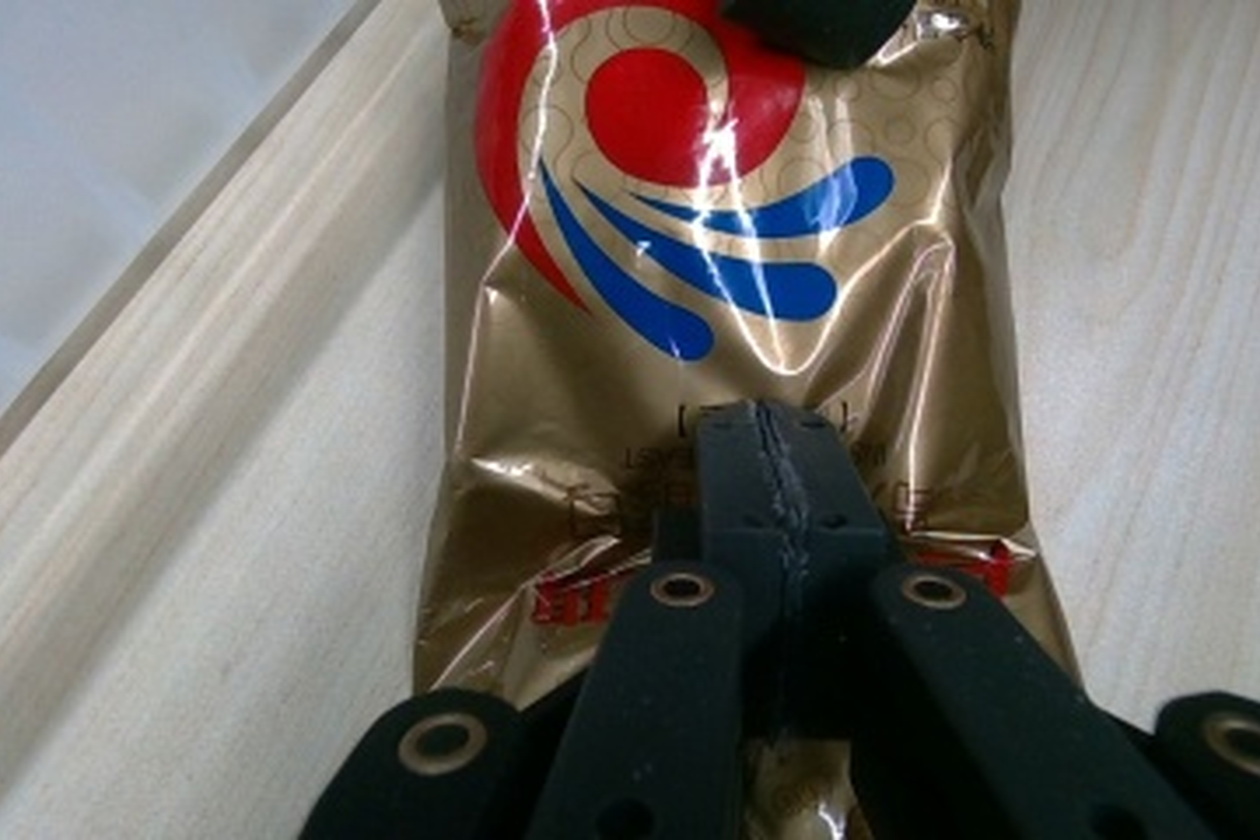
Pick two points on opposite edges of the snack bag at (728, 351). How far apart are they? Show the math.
Physical size ≈ 7.2 cm
Edge pixels: (449, 351), (1013, 351)
Size in the image = 1013 - 449 = 564 px
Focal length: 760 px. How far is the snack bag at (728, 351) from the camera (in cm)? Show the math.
Depth = focal length · physical size / size in the image = 760 · 7.2 / 564 = 9.7 cm
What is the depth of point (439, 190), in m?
0.130
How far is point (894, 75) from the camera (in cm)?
9.4
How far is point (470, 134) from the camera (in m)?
0.090
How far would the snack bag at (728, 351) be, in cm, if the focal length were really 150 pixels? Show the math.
Depth = focal length · physical size / size in the image = 150 · 7.2 / 564 = 1.9 cm
